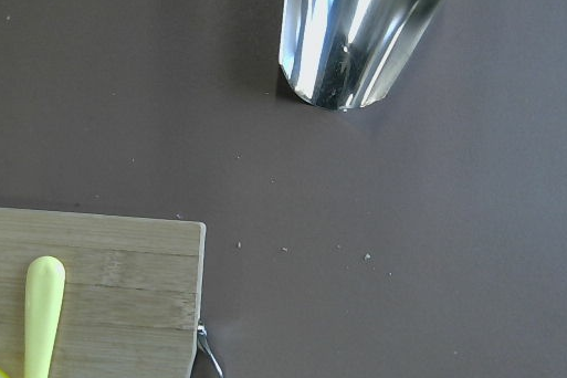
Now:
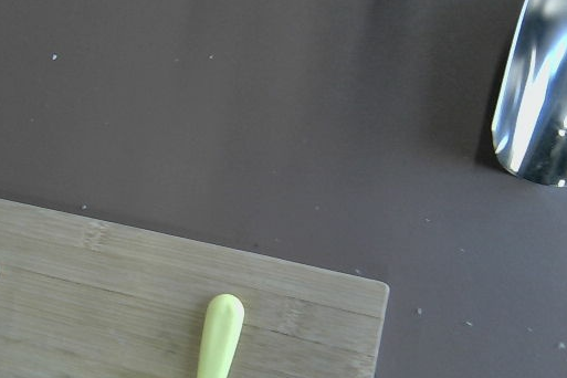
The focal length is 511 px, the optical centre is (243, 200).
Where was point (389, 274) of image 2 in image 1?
[207, 213]
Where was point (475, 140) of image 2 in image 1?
[275, 76]
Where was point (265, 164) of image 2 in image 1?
[75, 121]
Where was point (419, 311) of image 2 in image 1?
[239, 244]
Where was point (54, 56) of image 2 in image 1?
out of view
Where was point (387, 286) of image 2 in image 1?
[203, 225]
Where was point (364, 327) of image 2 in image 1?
[184, 268]
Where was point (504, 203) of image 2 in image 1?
[305, 132]
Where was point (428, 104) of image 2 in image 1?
[225, 44]
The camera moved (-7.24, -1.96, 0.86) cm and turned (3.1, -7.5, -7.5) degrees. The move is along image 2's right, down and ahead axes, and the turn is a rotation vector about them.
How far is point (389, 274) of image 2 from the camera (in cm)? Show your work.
Match in image 1: (207, 213)
Lens distortion: small
With the camera's turn undone = (207, 213) rotated by (-3.1, 7.5, 7.5) degrees = (271, 240)
Parallax in x = 271 - 389 = -118 px
Pixels from centre = 271 - 243 = 28 px
Depth = (focal length * move right - pixels from centre * move ahead) / parallax = (511 * (-7.24) - 28 * 0.86) / (-118) = (-3699.64 - 24.08) / (-118) = -3723.72 / (-118) = 31.6 cm
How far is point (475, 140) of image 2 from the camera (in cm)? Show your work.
Match in image 1: (275, 76)
Lens distortion: small
With the camera's turn undone = (275, 76) rotated by (-3.1, 7.5, 7.5) degrees = (357, 112)
Parallax in x = 357 - 475 = -118 px
Pixels from centre = 357 - 243 = 114 px
Depth = (focal length * move right - pixels from centre * move ahead) / parallax = (511 * (-7.24) - 114 * 0.86) / (-118) = (-3699.64 - 98.04) / (-118) = -3797.68 / (-118) = 32.2 cm
